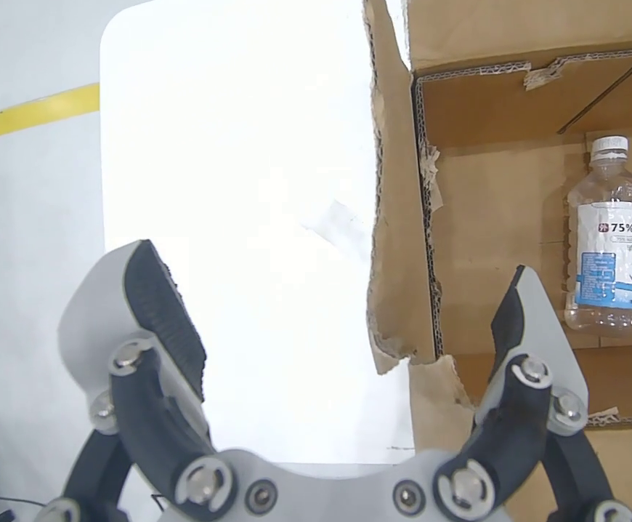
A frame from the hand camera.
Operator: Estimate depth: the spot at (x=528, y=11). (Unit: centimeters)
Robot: 19.2 centimeters
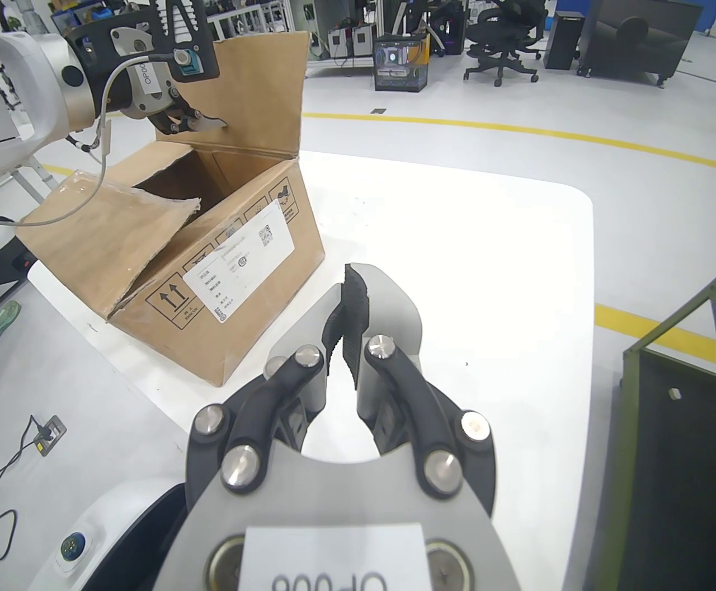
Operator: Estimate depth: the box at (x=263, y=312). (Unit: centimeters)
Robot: 33.5 centimeters
